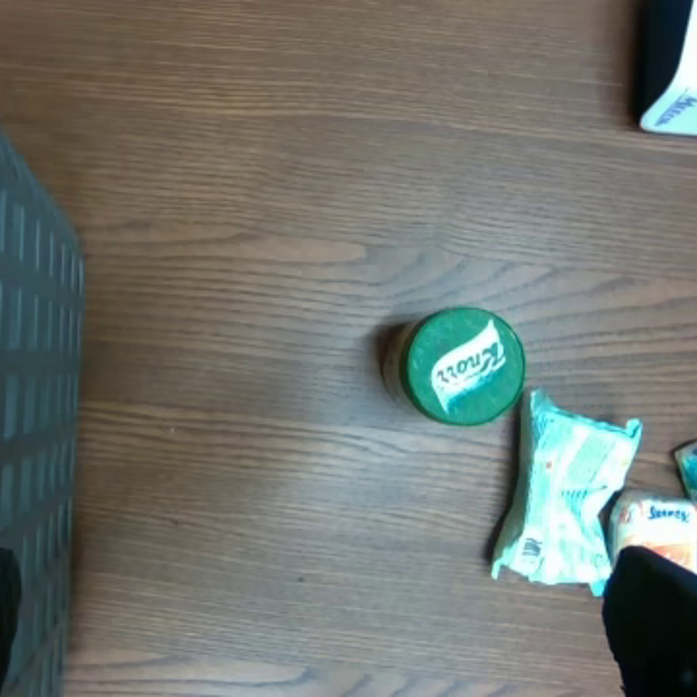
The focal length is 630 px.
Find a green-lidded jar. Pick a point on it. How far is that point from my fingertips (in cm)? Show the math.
Where the fingertips would meet: at (297, 572), depth ≈ 9.5 cm
Green-lidded jar: at (454, 361), depth ≈ 33.6 cm
Ahead = object depth - fingertip depth = 33.6 - 9.5 = 24.1 cm
Right of the fingertips ≈ 8.1 cm
Down from the fingertips ≈ -2.8 cm
Distance = √(ahead² + right² + down²) = √(24.1² + 8.1² + (-2.8)²) = 25.6 cm
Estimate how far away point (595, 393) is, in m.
0.428
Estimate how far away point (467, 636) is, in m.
0.419
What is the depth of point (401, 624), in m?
0.418
